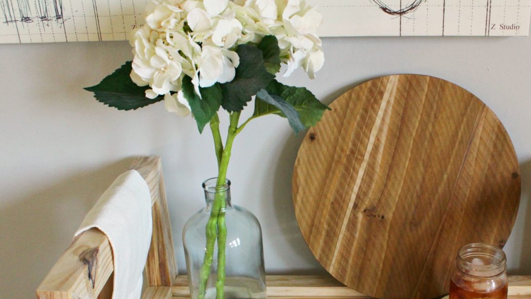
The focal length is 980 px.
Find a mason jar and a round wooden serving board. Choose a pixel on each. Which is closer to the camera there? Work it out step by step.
Mason jar: pixel (478, 292), depth ≈ 129.0 cm
Round wooden serving board: pixel (405, 184), depth ≈ 141.9 cm
Comparison: 129.0 < 141.9
Answer: mason jar
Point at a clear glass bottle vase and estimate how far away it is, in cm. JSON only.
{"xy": [235, 266], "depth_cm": 138.5}
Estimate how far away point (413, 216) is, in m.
1.431
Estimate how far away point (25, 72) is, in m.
1.404
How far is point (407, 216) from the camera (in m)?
1.431
